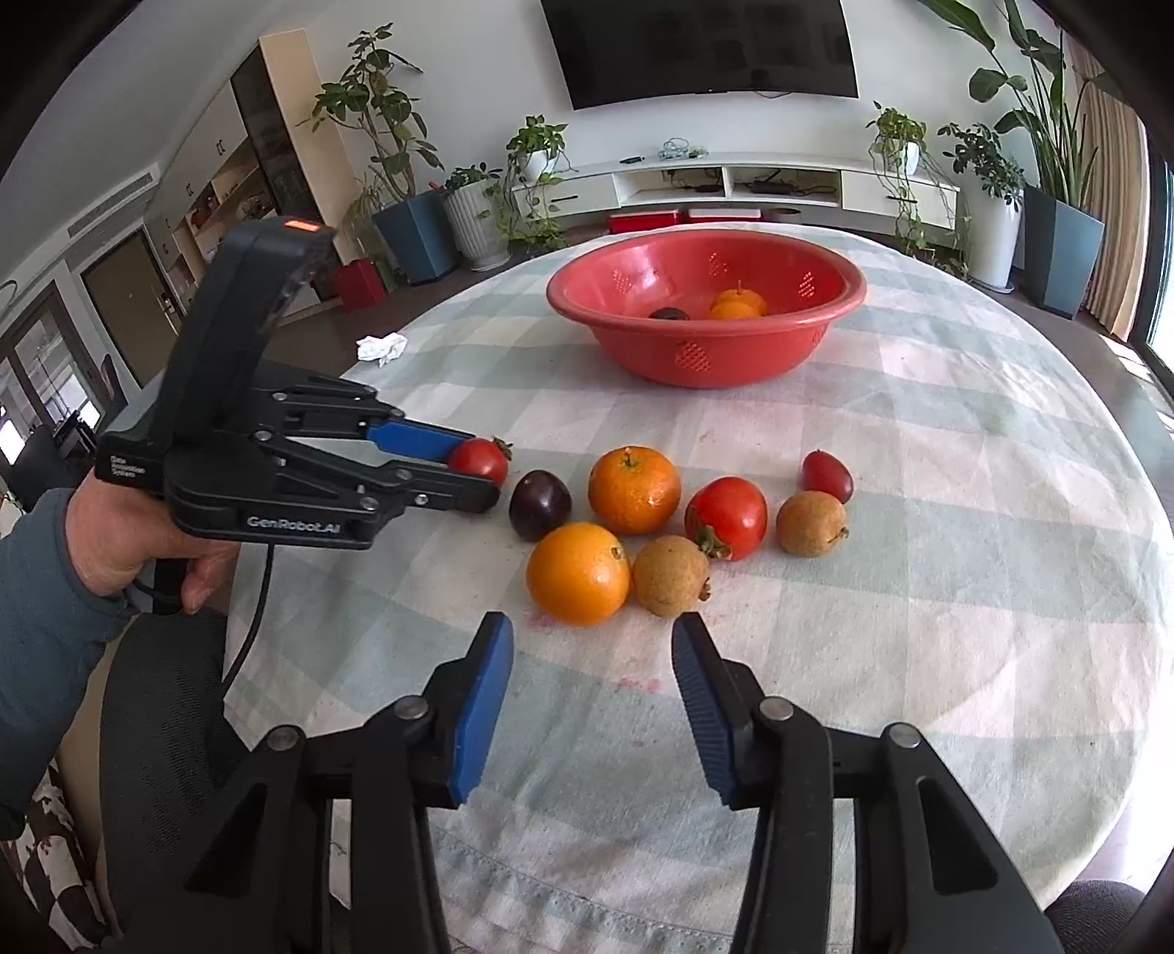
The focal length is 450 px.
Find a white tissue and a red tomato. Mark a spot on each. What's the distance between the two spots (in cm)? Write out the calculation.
White tissue: at (373, 349), depth: about 36.0 cm
Red tomato: at (727, 511), depth: about 15.4 cm
Difference in the image plane: about 28.7 cm
Depth difference = 36.0 - 15.4 = 20.6 cm
Total distance = sqrt(difference in the image plane^2 + depth difference^2) = sqrt(28.7^2 + 20.6^2) = 35.3 cm
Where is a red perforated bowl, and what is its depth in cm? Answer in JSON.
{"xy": [613, 286], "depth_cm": 29.9}
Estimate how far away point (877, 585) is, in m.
0.146
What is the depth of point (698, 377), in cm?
22.4
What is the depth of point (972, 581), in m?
0.132
